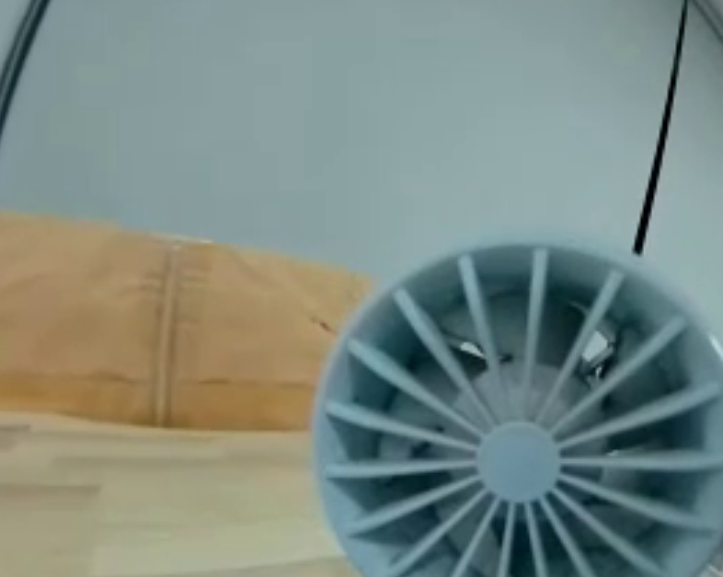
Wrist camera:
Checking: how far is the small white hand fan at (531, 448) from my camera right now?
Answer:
0.052 m
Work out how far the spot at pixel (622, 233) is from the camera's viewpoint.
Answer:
1.267 m
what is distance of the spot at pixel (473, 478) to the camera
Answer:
0.056 m
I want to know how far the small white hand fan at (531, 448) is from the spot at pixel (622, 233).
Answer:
1.494 m
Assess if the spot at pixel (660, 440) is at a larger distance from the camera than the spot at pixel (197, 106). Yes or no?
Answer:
no
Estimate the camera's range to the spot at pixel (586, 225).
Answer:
1.203 m
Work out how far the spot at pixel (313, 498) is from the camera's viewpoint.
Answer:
0.437 m
